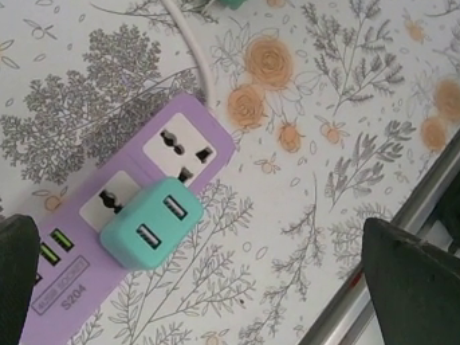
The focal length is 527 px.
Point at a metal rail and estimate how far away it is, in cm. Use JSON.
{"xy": [429, 192], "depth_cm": 41.5}
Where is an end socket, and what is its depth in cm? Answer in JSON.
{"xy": [189, 150], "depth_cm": 30.1}
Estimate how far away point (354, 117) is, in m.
0.397
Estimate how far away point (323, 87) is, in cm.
39.1
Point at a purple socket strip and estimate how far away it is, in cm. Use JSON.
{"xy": [69, 289], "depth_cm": 25.8}
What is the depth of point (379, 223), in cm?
13.5
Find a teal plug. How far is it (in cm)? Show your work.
Pixel: (149, 223)
Edge pixels: (117, 261), (188, 187)
Apparent size = sqrt((188 - 117)^2 + (261 - 187)^2) = 103 px
True size ≈ 4.8 cm
Distance from the camera = focal length * true size / apparent size = 527 * 4.8 / 103 = 24.6 cm
